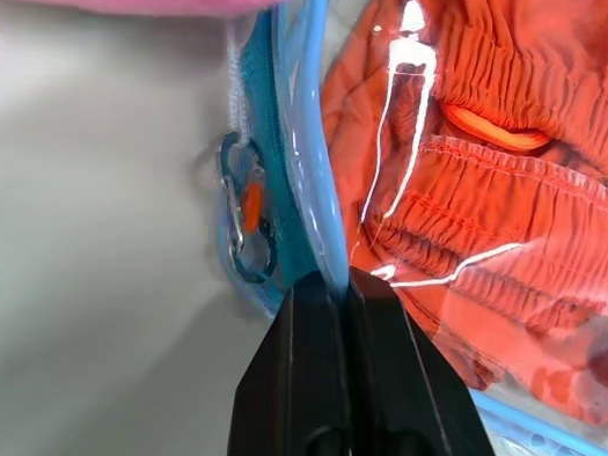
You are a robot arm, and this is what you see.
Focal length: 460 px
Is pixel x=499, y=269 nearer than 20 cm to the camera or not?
Yes
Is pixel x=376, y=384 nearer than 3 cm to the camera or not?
No
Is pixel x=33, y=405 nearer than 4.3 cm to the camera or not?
No
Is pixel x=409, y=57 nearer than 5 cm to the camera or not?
No
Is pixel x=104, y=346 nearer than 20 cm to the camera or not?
Yes
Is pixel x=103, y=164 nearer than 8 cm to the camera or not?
No
